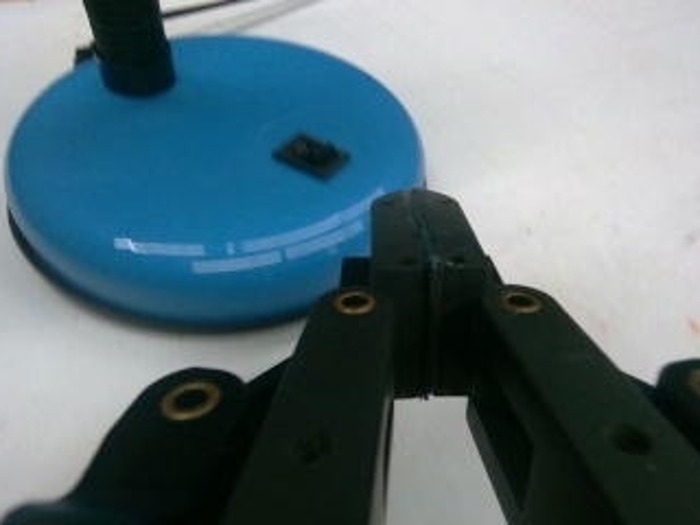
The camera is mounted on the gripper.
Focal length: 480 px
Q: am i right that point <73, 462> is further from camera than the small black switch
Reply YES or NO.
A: NO
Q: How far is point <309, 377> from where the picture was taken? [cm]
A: About 6.2 centimeters.
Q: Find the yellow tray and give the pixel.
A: There isn't a yellow tray in this view.
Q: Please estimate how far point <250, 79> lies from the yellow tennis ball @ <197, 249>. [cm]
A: I don't see the yellow tennis ball anywhere in the frame.
